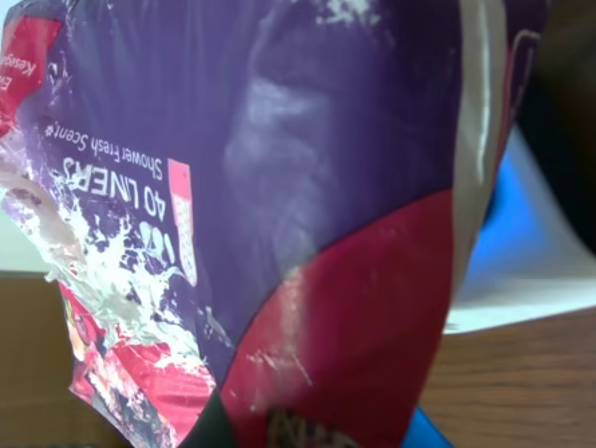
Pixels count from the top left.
From this vantage point, how far off is the spot at x=312, y=18?
=> 5.8 cm.
Say the depth of the spot at x=581, y=166.
=> 16.6 cm.
Could you estimate how far the spot at x=225, y=243 is from the camera?
=> 7.2 cm.
Q: distance between the spot at x=581, y=179 and the spot at x=225, y=243?
=> 15.4 cm.
Please compute the straight-line distance between the spot at x=7, y=366 and the spot at x=259, y=226.
=> 87.5 cm.
Tell me which of the spot at x=7, y=366 and the spot at x=580, y=114 sits nearer to the lens.
=> The spot at x=580, y=114.
